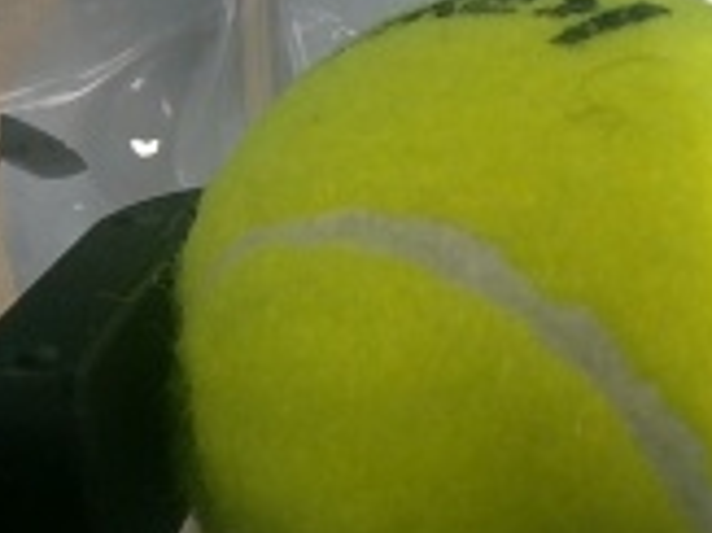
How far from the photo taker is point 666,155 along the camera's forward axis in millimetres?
66

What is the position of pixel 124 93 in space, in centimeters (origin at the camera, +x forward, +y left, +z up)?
(32.1, 7.4, 5.6)

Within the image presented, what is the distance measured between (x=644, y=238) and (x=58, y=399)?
0.04 metres

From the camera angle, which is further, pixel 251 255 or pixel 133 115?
pixel 133 115

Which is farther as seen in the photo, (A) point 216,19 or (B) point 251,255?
(A) point 216,19

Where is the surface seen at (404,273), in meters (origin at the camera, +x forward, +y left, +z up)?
(0.067, -0.004, 0.000)

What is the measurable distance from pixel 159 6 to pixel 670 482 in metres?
0.29

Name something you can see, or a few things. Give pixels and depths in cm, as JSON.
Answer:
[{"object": "ball", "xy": [578, 382], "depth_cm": 6.2}]

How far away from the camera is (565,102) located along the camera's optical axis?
7.0cm

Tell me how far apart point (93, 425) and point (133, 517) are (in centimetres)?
1.1

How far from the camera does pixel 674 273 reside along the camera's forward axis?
0.06 meters

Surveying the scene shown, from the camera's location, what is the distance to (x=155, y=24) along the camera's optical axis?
1.059 ft

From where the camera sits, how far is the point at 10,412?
74mm

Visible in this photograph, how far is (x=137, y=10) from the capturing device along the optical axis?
319 mm

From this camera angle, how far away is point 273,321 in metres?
0.07

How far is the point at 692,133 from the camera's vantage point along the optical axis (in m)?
0.07

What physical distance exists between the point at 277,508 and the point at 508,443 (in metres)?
0.02
